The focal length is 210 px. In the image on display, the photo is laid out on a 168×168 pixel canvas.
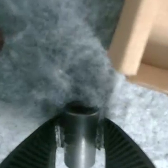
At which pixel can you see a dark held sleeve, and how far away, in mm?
[78,151], 106 mm

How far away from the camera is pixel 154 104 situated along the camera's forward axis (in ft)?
0.368

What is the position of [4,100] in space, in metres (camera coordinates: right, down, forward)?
(-0.043, 0.009, 0.114)

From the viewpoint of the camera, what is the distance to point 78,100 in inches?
4.44

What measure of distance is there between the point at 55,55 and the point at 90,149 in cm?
5.1

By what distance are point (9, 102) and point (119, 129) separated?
0.200ft

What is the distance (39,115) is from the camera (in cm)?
11.6

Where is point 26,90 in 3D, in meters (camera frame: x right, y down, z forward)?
(-0.031, 0.004, 0.112)

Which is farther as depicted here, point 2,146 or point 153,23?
point 2,146

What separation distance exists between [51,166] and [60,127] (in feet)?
0.079

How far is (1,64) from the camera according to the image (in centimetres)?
10.7

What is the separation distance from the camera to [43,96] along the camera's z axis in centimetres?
11.2

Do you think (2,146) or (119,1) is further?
(2,146)

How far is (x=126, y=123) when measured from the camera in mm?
116

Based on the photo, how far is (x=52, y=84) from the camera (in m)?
0.110

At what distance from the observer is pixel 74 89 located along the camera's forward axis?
0.363 ft

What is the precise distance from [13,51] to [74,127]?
4.9 cm
